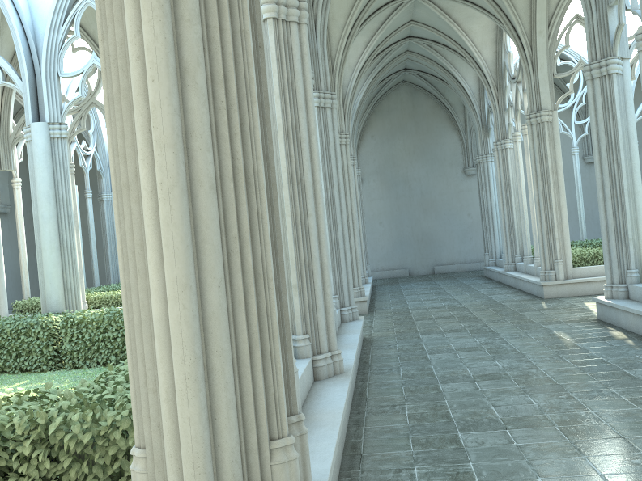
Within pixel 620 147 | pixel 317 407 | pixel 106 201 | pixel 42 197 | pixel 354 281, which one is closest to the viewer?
pixel 317 407

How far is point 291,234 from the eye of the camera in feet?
22.2

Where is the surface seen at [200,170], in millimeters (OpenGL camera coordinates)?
(-512, 295, -3039)

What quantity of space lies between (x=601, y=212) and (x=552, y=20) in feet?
19.8

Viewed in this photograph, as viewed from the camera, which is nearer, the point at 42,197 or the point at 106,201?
the point at 42,197

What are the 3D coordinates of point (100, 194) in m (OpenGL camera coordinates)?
(-7.59, 1.59, -24.67)

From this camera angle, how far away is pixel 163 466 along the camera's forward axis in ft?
10.4

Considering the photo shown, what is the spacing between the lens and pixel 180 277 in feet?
9.70

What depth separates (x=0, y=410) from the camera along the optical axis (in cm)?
391

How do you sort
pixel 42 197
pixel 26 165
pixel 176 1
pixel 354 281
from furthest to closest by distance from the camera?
pixel 26 165 → pixel 354 281 → pixel 42 197 → pixel 176 1

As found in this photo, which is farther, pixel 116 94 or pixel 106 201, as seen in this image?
pixel 106 201

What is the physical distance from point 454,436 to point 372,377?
2.78 m

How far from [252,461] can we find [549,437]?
3209 millimetres

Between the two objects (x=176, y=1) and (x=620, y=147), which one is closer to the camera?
(x=176, y=1)

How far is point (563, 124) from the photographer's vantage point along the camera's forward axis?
24105 mm

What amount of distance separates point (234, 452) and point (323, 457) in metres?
1.42

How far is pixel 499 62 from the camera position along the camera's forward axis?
19.9 m

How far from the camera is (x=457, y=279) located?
24286 mm

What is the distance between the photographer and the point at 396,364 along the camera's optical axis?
9235mm

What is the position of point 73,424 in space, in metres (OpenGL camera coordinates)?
(-1.27, -0.95, -3.68)

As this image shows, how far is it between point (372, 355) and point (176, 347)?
7421 millimetres

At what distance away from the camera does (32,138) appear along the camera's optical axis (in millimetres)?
11786

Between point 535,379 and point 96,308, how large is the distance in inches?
486
